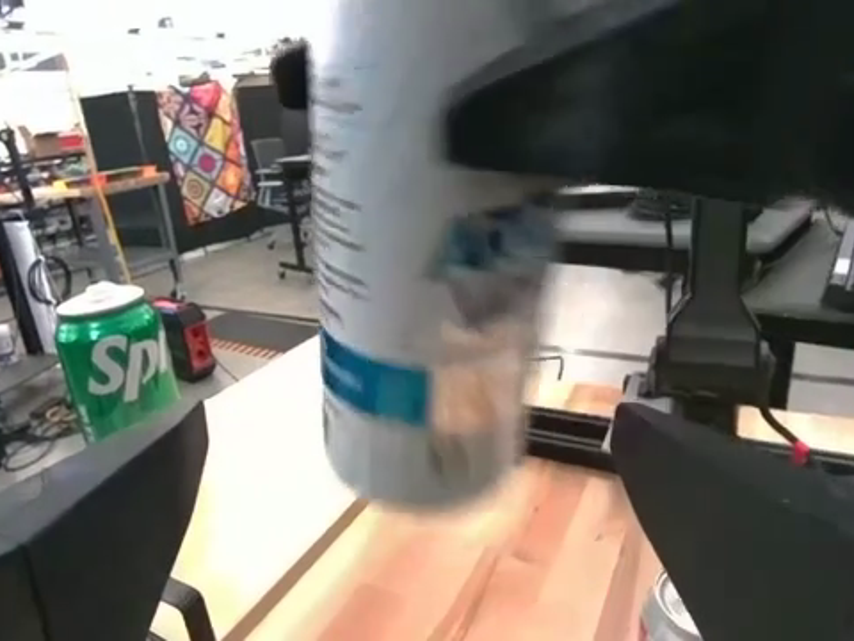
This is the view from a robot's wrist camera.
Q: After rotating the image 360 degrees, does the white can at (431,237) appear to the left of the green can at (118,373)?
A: no
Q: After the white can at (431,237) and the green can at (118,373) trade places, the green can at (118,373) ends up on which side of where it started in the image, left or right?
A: right
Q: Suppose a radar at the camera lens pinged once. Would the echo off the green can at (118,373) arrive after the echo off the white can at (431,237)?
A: yes
